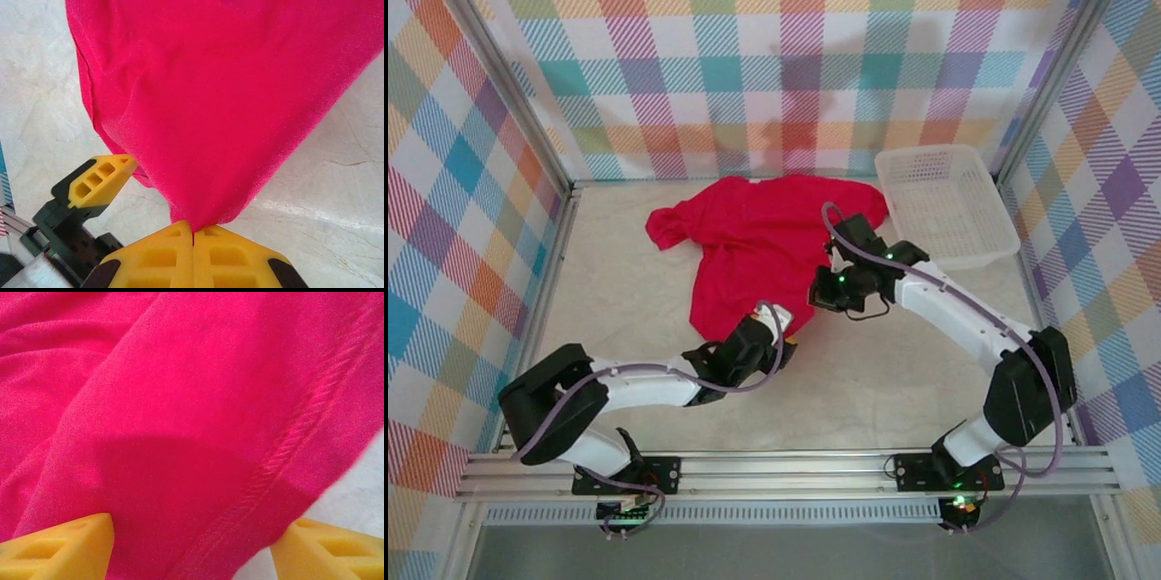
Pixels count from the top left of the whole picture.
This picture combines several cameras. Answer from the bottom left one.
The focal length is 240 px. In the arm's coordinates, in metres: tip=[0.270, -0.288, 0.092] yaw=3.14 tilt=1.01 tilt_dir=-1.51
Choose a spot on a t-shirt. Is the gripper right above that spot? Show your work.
T-shirt: pixel (198, 442)
Going straight down, the gripper lands at: (190, 526)
Offset right in the picture ≈ 0.005 m
Offset up in the picture ≈ 0.024 m
Picture right, in the arm's axes = (cos(yaw), sin(yaw)) = (cos(3.14), sin(3.14)) = (-1.000, 0.002)
Picture up, in the arm's axes = (-sin(yaw), cos(yaw)) = (-0.002, -1.000)
Move = offset right · picture right + offset up · picture up = 0.005 · (-1.000, 0.002) + 0.024 · (-0.002, -1.000) = (-0.005, -0.024) m
New position = tip + move = (0.270, -0.288) + (-0.005, -0.024) = (0.265, -0.312) m
Distance to move = √((-0.005)² + (-0.024)²) = 0.025 m
Lined up (within 0.02 m)? 0.025 ≥ 0.02, so no
